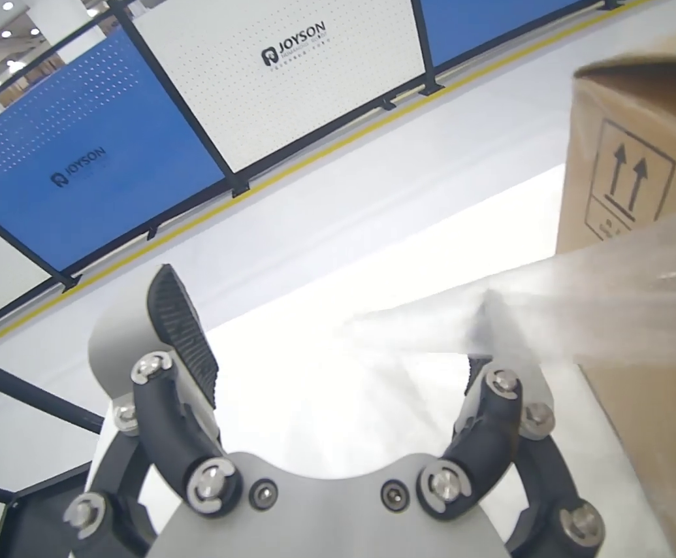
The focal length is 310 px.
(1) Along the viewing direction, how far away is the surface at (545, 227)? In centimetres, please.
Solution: 26.7 cm
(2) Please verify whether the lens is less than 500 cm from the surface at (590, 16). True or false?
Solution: true
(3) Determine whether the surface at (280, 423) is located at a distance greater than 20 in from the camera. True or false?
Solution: false
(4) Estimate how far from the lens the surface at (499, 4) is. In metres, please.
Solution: 1.858 m
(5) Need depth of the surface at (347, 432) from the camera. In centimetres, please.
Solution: 22.0 cm
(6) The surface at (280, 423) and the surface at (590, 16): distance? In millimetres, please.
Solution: 3307 mm
